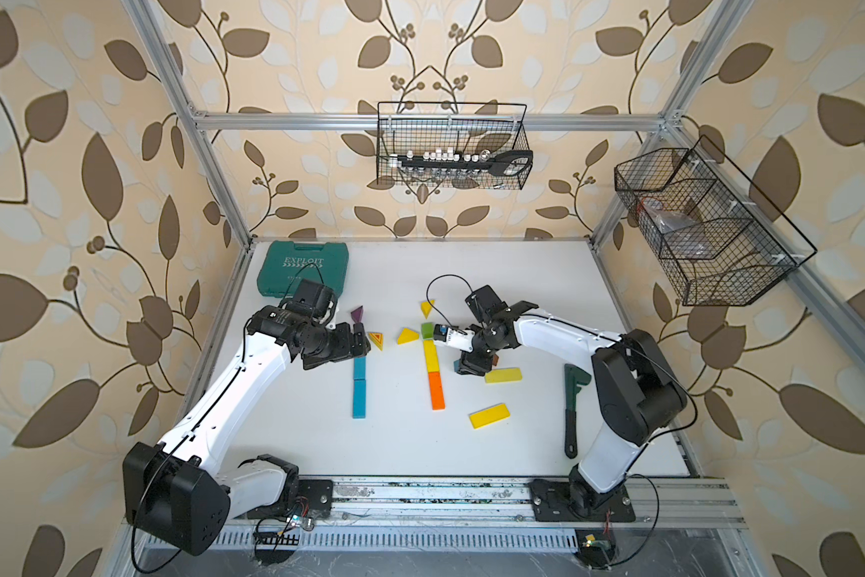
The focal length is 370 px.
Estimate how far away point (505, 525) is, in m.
0.73
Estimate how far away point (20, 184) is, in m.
0.54
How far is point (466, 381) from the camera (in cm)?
91.7
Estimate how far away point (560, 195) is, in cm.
112.1
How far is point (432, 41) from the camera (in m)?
0.81
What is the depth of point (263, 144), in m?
1.02
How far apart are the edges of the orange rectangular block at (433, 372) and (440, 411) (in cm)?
9.4
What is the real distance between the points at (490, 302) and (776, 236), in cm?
50.8
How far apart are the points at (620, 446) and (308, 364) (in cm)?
53.1
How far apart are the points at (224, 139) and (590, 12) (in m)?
0.92
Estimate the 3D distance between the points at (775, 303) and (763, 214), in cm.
16.7
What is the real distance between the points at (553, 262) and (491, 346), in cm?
55.9
